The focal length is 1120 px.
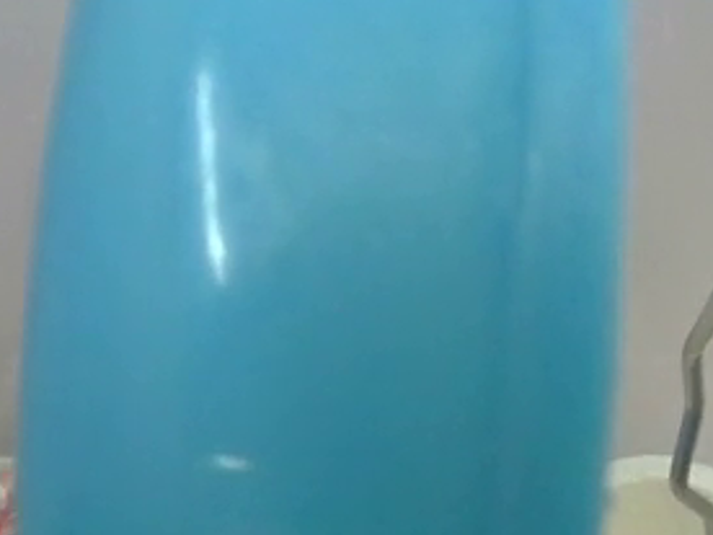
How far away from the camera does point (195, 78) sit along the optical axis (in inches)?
2.37

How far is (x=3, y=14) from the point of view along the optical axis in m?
0.51

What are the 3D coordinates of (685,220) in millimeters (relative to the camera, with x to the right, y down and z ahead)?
(182, -25, 638)

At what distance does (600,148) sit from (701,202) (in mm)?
596

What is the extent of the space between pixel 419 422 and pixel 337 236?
0.01m

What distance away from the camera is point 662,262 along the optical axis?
2.144 feet

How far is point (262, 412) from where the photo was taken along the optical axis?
0.192 feet

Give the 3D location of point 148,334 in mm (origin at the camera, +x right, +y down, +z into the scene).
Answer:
(-11, 4, 60)

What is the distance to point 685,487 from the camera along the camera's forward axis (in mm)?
500

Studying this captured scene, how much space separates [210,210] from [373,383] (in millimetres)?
13

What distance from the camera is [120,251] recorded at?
0.200ft

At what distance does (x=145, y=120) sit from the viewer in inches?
2.40

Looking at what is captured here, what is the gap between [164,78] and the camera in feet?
0.20

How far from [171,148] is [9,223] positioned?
0.54 metres

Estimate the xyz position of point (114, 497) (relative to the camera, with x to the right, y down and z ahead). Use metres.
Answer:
(-0.013, 0.013, 0.060)

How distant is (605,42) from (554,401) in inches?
0.79

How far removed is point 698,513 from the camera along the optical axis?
1.632 feet
